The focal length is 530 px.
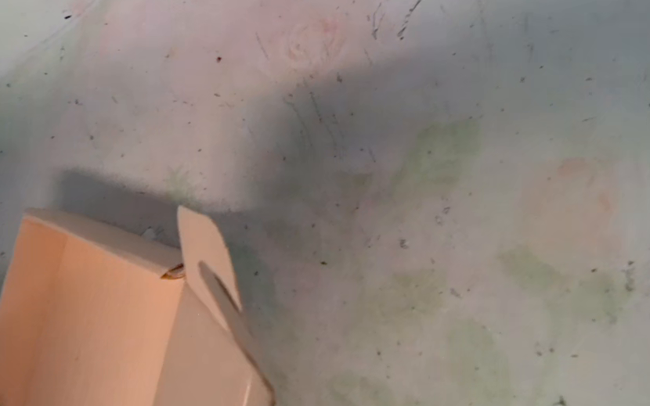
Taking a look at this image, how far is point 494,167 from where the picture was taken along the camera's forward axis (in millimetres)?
261

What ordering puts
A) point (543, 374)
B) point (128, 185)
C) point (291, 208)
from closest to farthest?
point (543, 374)
point (291, 208)
point (128, 185)

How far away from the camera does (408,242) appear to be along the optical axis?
0.268m

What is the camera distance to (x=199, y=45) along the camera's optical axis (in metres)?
0.309

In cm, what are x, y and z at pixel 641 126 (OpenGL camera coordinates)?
(14.0, 3.3, -24.7)

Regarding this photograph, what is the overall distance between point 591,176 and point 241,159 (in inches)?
6.80

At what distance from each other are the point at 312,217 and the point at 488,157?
9.1 cm

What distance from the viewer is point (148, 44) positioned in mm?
318

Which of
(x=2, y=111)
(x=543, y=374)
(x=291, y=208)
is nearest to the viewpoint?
(x=543, y=374)

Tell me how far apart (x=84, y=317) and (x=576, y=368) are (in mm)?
258

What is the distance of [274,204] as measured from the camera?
28.8 centimetres

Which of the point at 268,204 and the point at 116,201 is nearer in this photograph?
the point at 268,204

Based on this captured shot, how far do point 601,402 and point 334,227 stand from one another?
0.441 feet

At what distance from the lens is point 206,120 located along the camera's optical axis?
0.303 meters

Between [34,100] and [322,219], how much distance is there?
0.704 feet

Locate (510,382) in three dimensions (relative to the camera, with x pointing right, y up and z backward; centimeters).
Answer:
(8.1, -7.3, -25.2)

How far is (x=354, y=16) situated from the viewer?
11.23 inches

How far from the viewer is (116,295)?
12.01 inches

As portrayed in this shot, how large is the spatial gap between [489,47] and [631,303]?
124mm

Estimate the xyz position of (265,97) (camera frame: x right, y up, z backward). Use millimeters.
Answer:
(-34, 56, -295)

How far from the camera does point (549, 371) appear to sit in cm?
24.9

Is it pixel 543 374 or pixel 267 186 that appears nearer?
pixel 543 374

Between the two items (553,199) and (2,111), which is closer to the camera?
(553,199)
